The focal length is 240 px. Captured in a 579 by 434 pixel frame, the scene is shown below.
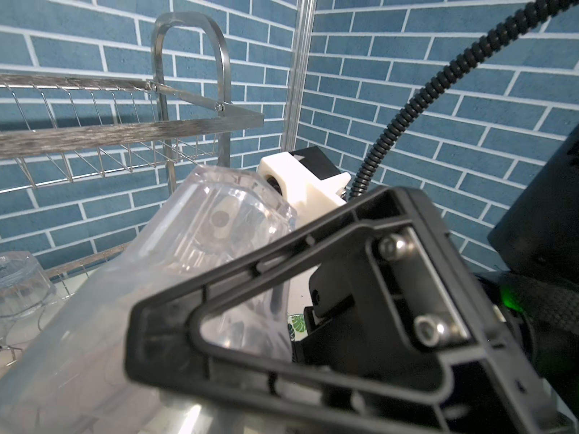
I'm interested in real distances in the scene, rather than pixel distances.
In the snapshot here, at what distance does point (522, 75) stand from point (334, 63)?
1.210 feet

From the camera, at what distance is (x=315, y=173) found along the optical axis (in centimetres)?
13.7

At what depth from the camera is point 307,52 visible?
0.70 meters

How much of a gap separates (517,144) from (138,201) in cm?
75.3

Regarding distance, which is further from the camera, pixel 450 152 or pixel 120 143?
pixel 450 152

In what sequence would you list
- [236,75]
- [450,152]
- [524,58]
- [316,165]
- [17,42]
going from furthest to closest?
[236,75]
[450,152]
[524,58]
[17,42]
[316,165]

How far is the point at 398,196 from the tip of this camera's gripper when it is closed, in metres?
0.08

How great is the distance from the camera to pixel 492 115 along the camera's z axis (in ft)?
1.63

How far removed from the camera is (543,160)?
1.539ft

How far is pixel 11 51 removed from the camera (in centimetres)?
32.5

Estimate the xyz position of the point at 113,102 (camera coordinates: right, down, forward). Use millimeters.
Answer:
(-323, -194, 432)

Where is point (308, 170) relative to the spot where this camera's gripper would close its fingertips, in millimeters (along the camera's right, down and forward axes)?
(19, -81, 47)

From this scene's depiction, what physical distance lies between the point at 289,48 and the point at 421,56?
328mm

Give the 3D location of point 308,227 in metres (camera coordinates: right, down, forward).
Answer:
(0.005, 0.003, 0.067)

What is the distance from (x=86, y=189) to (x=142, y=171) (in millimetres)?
108

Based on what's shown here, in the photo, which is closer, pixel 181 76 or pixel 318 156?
pixel 318 156

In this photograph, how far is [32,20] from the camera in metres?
0.33

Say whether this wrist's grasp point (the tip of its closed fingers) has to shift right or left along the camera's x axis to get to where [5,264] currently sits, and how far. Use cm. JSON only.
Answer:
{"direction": "left", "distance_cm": 35.7}

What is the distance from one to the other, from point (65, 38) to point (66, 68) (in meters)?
0.04

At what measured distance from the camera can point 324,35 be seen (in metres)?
0.67

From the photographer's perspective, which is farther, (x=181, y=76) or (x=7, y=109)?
(x=181, y=76)

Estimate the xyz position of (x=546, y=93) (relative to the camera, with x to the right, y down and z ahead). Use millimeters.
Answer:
(410, -184, 452)

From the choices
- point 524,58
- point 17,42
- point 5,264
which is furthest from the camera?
point 524,58

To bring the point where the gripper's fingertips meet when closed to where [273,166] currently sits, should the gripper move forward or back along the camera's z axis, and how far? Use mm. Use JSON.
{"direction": "forward", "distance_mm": 38}

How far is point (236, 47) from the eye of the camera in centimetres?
57.6

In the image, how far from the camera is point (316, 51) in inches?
27.28

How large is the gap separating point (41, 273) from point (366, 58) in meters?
0.73
